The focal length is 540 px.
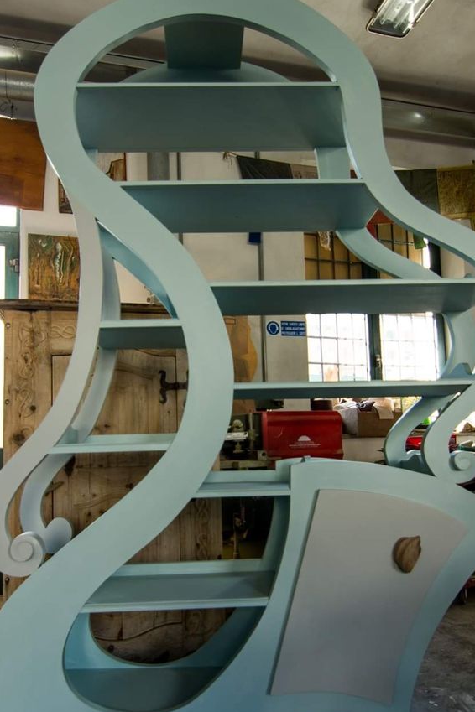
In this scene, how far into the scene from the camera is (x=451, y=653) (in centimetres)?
226

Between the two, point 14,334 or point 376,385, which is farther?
point 14,334

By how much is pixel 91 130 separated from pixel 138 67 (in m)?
2.33

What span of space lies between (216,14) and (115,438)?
118cm

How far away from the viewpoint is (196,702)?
1315 millimetres

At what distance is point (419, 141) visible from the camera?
15.5ft

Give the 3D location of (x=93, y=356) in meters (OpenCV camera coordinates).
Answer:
(-0.39, 0.00, 1.46)

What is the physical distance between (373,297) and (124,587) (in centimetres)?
108

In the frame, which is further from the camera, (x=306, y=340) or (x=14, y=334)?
(x=306, y=340)

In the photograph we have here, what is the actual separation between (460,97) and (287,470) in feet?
12.9

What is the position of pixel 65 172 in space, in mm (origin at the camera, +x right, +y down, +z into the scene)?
(-443, -473, 1420)

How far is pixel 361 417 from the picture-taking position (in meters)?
4.02

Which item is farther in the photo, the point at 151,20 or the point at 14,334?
the point at 14,334

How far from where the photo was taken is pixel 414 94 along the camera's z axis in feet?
13.9

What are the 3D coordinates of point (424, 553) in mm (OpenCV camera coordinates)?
(483, 511, 1374)

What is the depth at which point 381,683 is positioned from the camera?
4.57ft

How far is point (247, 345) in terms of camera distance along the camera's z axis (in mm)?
3905

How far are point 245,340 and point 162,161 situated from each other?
1.38 metres

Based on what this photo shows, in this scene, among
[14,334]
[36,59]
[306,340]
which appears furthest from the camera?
[306,340]

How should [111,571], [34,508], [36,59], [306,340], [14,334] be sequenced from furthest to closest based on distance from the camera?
[306,340] → [36,59] → [14,334] → [34,508] → [111,571]

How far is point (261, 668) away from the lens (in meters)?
1.34

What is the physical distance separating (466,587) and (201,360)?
2.56m

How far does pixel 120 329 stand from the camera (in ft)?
4.71
